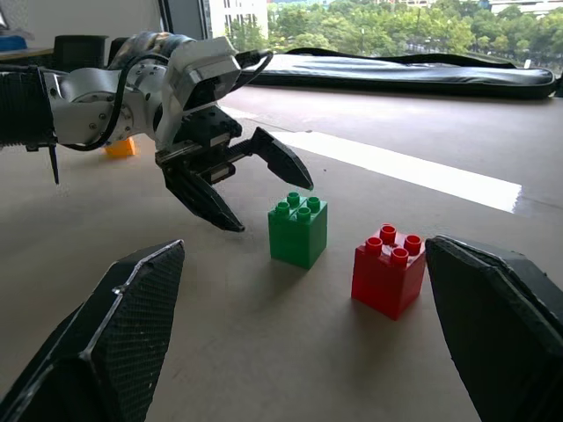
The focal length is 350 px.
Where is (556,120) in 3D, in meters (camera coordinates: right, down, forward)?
(0.383, -0.121, 0.466)

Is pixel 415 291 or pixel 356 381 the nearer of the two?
pixel 356 381

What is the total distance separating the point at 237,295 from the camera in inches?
8.87

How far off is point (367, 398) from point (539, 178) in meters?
0.302

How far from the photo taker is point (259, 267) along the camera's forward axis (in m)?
0.247

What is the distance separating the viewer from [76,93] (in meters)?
0.290

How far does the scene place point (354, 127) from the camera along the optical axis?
19.56 inches

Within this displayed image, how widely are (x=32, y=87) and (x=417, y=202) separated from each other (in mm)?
333

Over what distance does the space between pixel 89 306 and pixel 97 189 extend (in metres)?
0.342

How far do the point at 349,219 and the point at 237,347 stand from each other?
147mm

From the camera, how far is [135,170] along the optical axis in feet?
1.323

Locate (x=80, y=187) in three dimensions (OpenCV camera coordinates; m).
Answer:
(-0.207, -0.024, 0.372)

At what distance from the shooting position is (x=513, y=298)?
6.4 cm

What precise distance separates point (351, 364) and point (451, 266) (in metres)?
0.113

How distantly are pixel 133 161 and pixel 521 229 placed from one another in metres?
0.406

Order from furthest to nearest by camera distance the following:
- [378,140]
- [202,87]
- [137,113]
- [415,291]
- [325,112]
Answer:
1. [325,112]
2. [378,140]
3. [137,113]
4. [202,87]
5. [415,291]

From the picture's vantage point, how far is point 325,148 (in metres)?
0.432

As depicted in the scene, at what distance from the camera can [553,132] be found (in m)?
0.433

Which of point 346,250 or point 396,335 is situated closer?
point 396,335

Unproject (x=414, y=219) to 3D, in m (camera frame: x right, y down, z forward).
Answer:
(0.116, 0.008, 0.286)

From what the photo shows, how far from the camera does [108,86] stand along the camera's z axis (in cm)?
30.2

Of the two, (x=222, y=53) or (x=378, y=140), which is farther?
(x=378, y=140)

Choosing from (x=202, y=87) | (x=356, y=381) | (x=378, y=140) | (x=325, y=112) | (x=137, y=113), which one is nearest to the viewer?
(x=356, y=381)
